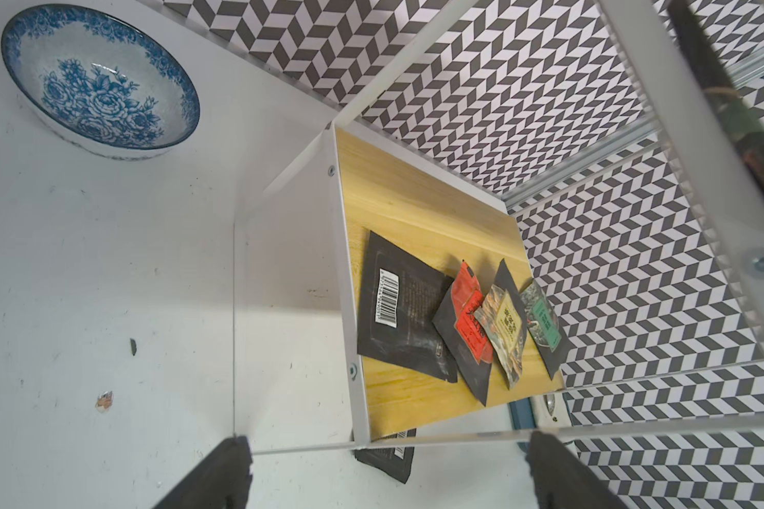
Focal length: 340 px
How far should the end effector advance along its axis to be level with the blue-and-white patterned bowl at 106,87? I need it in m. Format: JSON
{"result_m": 0.258}
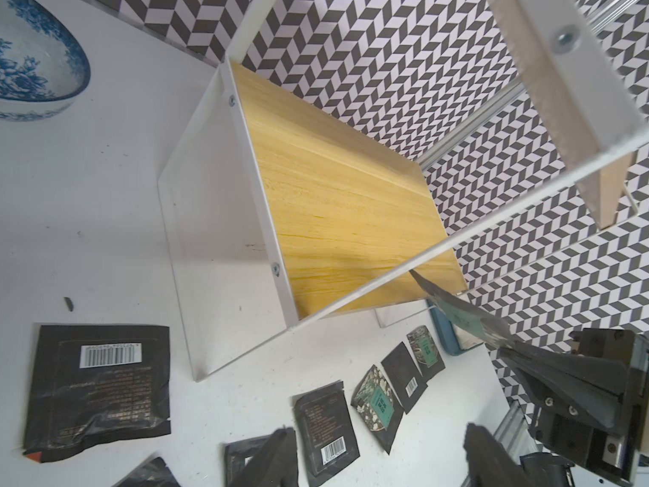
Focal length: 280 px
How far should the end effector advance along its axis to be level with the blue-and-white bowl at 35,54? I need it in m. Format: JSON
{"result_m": 0.235}
